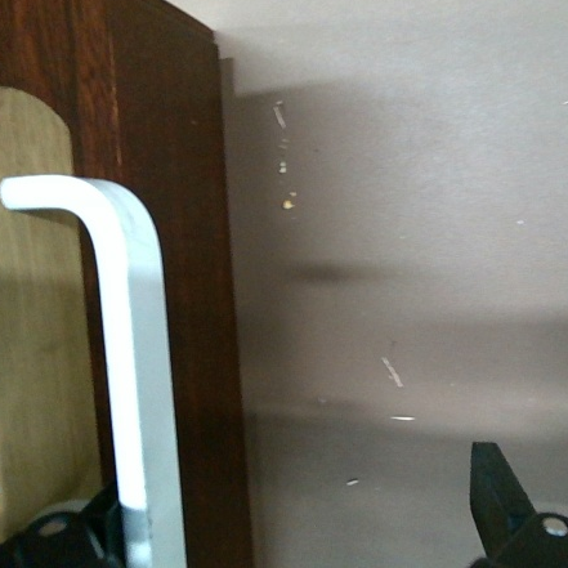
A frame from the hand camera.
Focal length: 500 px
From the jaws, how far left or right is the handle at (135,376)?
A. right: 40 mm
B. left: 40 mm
B. left: 40 mm
